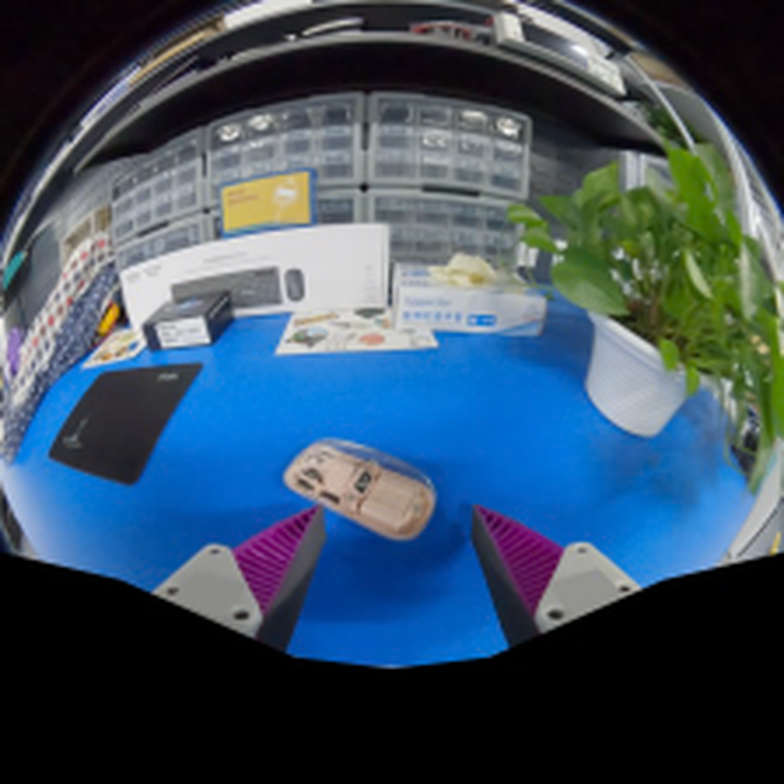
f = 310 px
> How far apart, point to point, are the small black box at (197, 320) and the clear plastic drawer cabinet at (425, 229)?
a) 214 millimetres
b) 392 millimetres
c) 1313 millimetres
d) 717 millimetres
b
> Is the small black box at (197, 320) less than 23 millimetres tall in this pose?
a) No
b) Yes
a
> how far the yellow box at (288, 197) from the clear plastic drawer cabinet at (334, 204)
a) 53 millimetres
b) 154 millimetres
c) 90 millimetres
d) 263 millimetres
c
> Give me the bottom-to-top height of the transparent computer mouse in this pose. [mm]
16 millimetres
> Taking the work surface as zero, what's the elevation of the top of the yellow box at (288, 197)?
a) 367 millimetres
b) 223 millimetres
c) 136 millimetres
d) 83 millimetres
b
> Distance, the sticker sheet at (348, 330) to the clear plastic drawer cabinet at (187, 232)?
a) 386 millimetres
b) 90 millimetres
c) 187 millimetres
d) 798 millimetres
a
